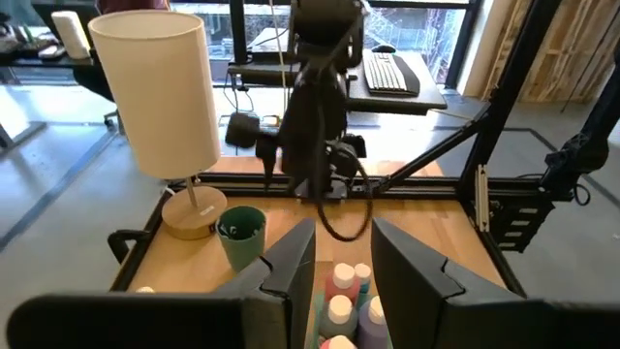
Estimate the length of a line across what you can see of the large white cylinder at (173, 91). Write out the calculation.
True size ≈ 14.6 cm
Edges: (114, 99), (211, 86)
Apparent size = √((211 − 114)² + (99 − 86)²) = 98 px
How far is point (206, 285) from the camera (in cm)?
57.9
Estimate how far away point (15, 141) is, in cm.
245.9
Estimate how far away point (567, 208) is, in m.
2.060
